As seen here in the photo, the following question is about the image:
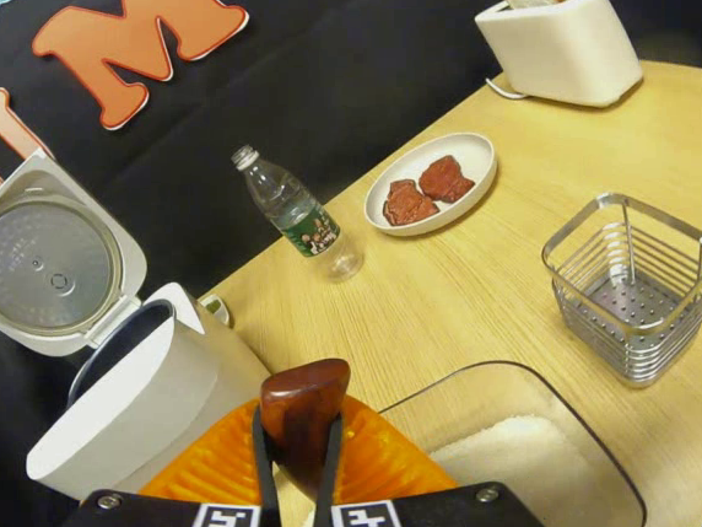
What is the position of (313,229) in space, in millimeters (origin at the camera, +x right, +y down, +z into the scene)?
(-44, -46, 468)

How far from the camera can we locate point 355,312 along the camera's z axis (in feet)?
1.508

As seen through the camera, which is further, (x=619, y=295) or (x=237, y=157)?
(x=237, y=157)

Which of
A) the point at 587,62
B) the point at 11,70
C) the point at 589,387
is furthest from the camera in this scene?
the point at 11,70

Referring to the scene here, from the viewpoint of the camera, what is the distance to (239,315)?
0.636m

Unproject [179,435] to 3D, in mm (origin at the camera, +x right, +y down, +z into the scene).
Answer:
(-116, 145, 240)

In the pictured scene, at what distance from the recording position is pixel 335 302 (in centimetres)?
49.9

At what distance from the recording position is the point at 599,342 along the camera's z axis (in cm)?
21.2

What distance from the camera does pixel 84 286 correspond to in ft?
1.378

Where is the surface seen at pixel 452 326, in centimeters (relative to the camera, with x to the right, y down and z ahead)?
(9.4, 6.6, 35.3)

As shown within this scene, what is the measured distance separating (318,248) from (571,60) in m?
0.415

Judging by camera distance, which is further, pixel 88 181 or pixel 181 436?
pixel 88 181

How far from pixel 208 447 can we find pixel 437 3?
85.8 centimetres

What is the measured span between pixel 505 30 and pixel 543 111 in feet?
0.481

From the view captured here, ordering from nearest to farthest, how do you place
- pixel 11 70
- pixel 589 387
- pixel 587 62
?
pixel 589 387, pixel 587 62, pixel 11 70

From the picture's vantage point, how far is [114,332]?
43.2 centimetres

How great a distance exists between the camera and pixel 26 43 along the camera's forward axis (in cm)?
46.1

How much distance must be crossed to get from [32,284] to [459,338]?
492 mm

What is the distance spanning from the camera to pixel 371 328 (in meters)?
0.421

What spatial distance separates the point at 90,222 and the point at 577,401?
52.5 cm

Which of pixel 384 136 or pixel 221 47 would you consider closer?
pixel 221 47

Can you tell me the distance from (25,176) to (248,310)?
1.349ft

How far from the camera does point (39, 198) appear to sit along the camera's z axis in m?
0.346
